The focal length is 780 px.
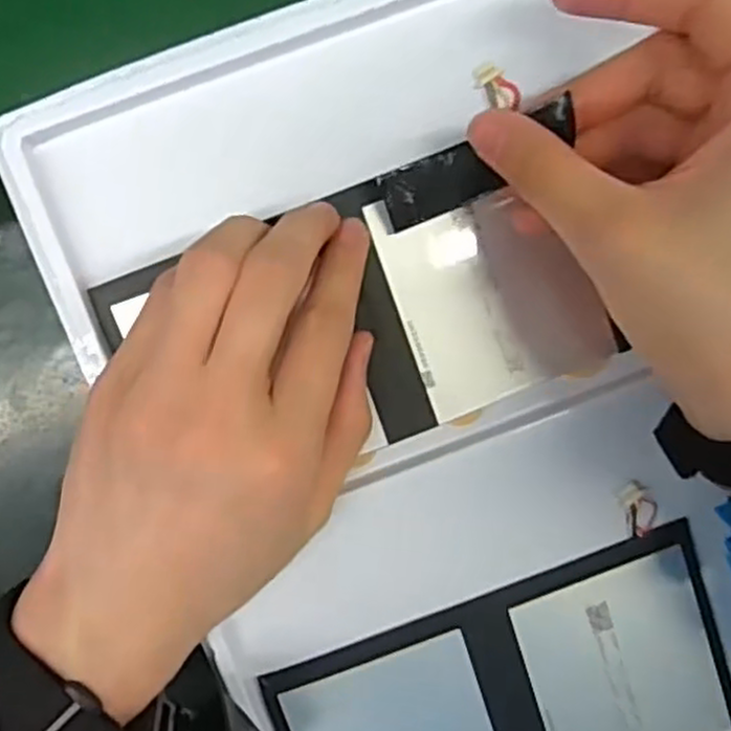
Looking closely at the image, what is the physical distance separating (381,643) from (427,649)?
1.9 cm

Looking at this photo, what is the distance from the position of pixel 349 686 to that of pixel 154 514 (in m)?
0.125

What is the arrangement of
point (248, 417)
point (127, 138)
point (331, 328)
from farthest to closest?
point (127, 138) → point (331, 328) → point (248, 417)

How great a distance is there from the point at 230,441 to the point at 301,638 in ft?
0.381

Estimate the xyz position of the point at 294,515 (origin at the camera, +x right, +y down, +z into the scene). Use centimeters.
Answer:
(-2.2, 4.7, 23.9)

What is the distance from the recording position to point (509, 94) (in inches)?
11.03

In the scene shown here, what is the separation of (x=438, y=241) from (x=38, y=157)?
139 millimetres

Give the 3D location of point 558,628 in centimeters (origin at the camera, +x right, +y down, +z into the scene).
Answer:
(7.5, 10.2, 30.2)

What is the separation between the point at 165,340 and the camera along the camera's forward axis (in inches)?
8.68

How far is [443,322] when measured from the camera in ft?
0.928

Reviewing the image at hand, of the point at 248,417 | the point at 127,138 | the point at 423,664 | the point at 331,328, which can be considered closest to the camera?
the point at 248,417

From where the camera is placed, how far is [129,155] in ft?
0.890

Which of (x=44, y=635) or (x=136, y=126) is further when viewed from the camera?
(x=136, y=126)

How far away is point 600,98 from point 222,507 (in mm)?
177

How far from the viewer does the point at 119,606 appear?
232 millimetres

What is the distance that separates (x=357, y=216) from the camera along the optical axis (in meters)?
0.275

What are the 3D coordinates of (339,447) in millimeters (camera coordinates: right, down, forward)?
(-9, 27, 255)

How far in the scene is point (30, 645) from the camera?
0.232 meters

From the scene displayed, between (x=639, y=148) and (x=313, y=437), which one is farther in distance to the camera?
(x=639, y=148)

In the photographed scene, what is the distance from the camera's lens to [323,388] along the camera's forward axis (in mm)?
235

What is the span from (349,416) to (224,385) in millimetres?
54

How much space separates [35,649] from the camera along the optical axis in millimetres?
232

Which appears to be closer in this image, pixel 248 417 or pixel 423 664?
pixel 248 417
